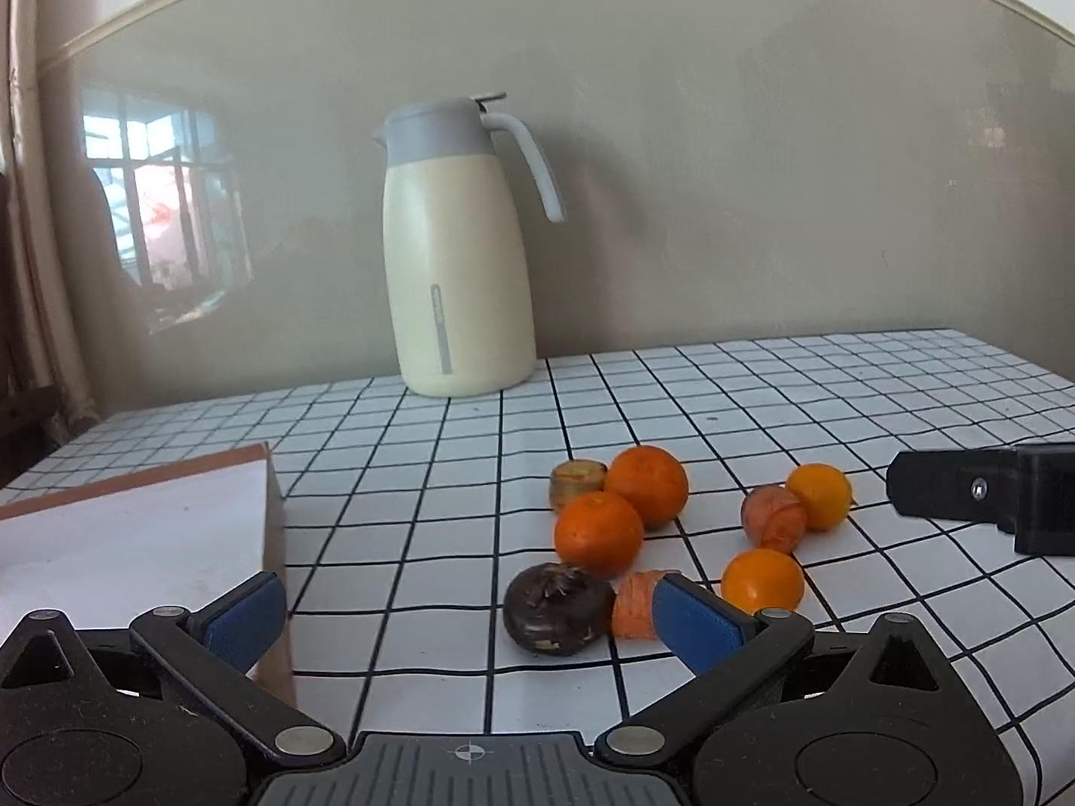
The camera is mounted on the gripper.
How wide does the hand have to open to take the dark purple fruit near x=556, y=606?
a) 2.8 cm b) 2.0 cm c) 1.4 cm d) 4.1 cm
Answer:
d
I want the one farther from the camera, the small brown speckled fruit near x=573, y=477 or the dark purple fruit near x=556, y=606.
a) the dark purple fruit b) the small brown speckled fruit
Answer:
b
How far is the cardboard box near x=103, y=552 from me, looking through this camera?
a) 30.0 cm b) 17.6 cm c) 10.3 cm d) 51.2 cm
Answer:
a
